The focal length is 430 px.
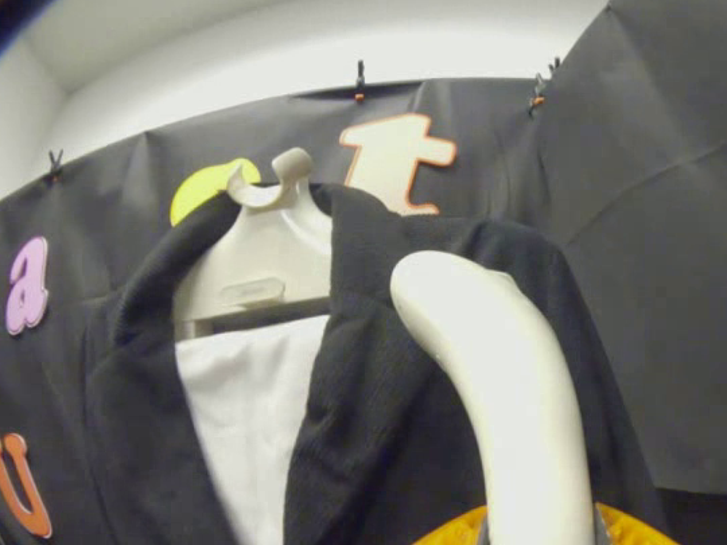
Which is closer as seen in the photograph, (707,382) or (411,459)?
(411,459)

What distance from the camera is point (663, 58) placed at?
0.340 metres

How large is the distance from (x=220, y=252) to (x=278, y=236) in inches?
1.67

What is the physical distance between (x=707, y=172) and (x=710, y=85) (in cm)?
10.8

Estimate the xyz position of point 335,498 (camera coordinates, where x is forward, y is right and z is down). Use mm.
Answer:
(173, -22, 112)

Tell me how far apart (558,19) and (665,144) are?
759 mm

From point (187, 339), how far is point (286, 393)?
0.262 ft

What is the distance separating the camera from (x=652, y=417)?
0.350 meters

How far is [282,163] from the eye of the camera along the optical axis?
0.282 m

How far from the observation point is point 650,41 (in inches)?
14.01

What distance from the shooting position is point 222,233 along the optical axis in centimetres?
28.2

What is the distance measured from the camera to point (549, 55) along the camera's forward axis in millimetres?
777

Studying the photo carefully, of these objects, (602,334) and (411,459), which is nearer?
(411,459)

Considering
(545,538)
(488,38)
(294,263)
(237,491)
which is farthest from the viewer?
(488,38)

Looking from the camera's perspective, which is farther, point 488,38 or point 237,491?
point 488,38

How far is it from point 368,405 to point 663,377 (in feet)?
1.100

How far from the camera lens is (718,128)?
0.897 feet

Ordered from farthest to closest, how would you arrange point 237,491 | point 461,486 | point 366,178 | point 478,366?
point 366,178 → point 237,491 → point 461,486 → point 478,366

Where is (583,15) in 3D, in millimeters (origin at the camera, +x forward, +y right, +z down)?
(834, 445, -801)

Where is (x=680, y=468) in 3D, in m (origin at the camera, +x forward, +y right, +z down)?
(0.298, 0.297, 0.224)

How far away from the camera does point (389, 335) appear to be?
0.645ft

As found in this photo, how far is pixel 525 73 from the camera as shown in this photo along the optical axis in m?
0.760

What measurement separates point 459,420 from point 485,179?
586 mm
